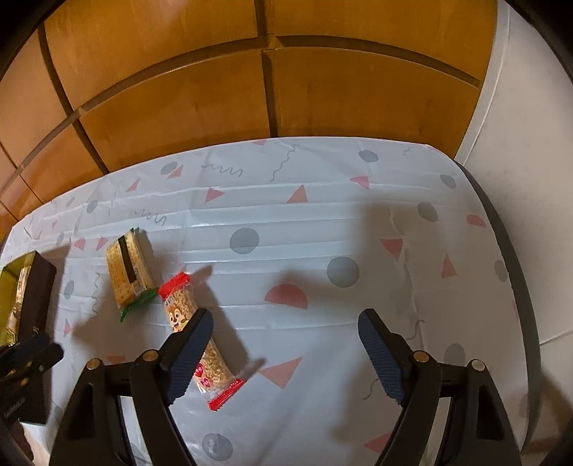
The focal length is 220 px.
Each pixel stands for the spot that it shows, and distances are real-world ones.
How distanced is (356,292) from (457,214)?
0.196 meters

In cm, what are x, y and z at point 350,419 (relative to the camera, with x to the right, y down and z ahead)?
(5.3, 13.6, 13.3)

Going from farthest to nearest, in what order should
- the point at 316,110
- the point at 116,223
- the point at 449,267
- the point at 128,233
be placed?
1. the point at 316,110
2. the point at 116,223
3. the point at 128,233
4. the point at 449,267

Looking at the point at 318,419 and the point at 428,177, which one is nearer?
the point at 318,419

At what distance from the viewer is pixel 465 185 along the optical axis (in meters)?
0.257

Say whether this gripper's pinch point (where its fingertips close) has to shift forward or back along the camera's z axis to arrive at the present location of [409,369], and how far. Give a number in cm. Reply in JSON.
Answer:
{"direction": "back", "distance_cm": 6.7}

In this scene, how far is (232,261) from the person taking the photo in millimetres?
213

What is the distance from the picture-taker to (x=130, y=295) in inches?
7.17

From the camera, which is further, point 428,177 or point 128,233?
point 428,177

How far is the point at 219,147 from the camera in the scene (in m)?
0.318

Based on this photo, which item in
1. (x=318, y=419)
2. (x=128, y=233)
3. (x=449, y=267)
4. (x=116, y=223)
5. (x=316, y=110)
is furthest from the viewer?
(x=316, y=110)

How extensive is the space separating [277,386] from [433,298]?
167 millimetres

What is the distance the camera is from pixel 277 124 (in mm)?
318

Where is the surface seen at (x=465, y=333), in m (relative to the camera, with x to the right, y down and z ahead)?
(0.182, 0.085, 0.156)

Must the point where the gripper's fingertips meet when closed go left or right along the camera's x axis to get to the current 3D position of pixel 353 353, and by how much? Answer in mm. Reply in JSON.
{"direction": "right", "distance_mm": 55}

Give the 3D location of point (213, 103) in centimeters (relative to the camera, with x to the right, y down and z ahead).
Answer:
(-11.1, -22.9, 27.5)

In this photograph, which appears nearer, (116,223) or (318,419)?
(318,419)

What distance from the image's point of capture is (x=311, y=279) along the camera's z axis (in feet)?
0.654

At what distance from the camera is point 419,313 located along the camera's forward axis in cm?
17.4

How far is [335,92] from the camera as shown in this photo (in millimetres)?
267

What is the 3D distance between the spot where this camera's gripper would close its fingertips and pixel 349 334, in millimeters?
76

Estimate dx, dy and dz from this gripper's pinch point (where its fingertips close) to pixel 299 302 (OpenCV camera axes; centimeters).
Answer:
(1.1, 0.9, 6.0)

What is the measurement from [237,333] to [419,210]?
0.245 m

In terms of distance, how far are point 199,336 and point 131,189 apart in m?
0.317

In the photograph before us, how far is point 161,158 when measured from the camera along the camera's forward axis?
1.055 ft

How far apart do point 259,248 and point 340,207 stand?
102mm

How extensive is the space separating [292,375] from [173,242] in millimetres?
187
